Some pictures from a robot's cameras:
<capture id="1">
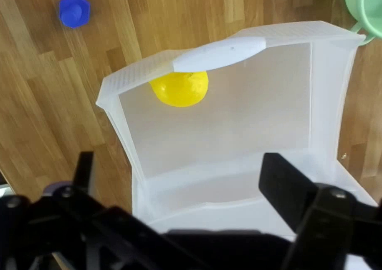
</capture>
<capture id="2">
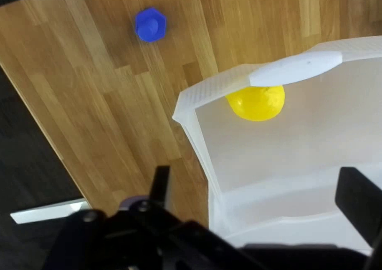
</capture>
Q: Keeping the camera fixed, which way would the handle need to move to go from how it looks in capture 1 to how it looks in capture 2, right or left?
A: right
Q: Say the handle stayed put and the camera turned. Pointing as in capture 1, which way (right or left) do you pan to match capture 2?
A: left
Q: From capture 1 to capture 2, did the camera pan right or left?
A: left
